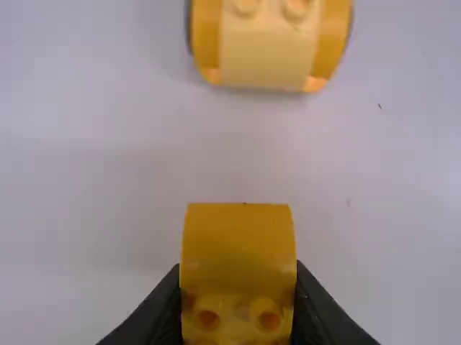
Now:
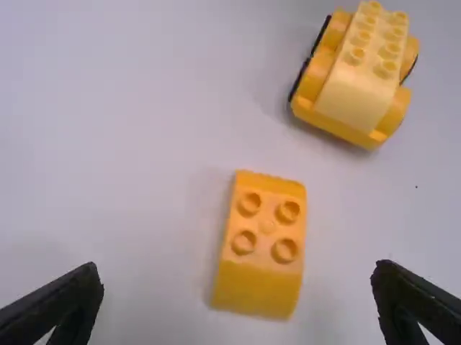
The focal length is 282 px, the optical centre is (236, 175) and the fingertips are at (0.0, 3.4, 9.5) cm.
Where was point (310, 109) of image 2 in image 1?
[220, 74]
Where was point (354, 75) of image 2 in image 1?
[254, 30]
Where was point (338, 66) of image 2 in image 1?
[227, 23]
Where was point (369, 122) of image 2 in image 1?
[300, 73]
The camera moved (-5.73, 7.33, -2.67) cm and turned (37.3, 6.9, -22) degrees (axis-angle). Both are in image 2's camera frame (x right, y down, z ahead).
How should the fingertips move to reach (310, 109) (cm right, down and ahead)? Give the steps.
In image 1: (220, 74)
Lens distortion: small
Corrected for the turn = (220, 74) rotated by (-37.3, -6.9, 22) degrees = (189, 254)
Shift in y = 254 - 109 = 145 px
Pixels from centre = 254 - 175 = 79 px
Depth = (focal length · move down - pixels from centre · move ahead) / shift = (282 · 7.33 - 79 · (-2.67)) / 145 = (2067.06 - (-210.93)) / 145 = 2277.99 / 145 = 15.7 cm
Right of the camera = (x - centre x) · depth / focal length = (310 - 236) · 15.7 / 282 = 4.1 cm
Down from the camera = (y - centre y) · depth / focal length = (109 - 175) · 15.7 / 282 = -3.7 cm
From the fingertips = (right, down, depth) - fingertips = (4.1, -3.7, 15.7) - (0.0, 3.4, 9.5) = (4.1, -7.1, 6.2) cm
Between the fingers? no
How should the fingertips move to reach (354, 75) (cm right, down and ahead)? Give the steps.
In image 1: (254, 30)
Lens distortion: small
Corrected for the turn = (254, 30) rotated by (-37.3, -6.9, 22) degrees = (234, 231)
Shift in y = 231 - 75 = 156 px
Pixels from centre = 231 - 175 = 56 px
Depth = (focal length · move down - pixels from centre · move ahead) / shift = (282 · 7.33 - 56 · (-2.67)) / 156 = (2067.06 - (-149.52)) / 156 = 2216.58 / 156 = 14.2 cm
Right of the camera = (x - centre x) · depth / focal length = (354 - 236) · 14.2 / 282 = 5.9 cm
Down from the camera = (y - centre y) · depth / focal length = (75 - 175) · 14.2 / 282 = -5.0 cm
From the fingertips = (right, down, depth) - fingertips = (5.9, -5.0, 14.2) - (0.0, 3.4, 9.5) = (5.9, -8.4, 4.7) cm
Between the fingers? no
